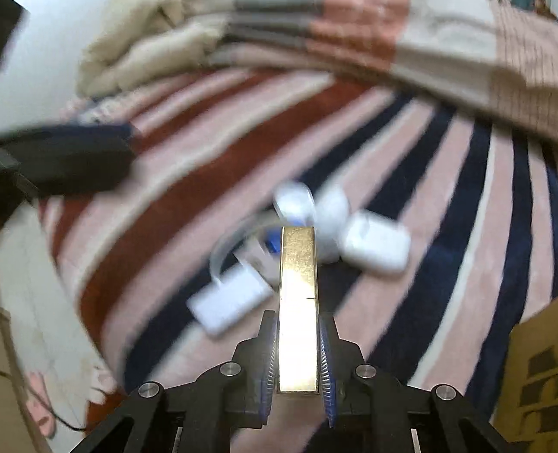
[INFO] depth at pixel 467,299: 15.1 cm
[INFO] depth at pixel 420,78: 32.5 cm
[INFO] depth at pixel 283,334: 10.1 cm
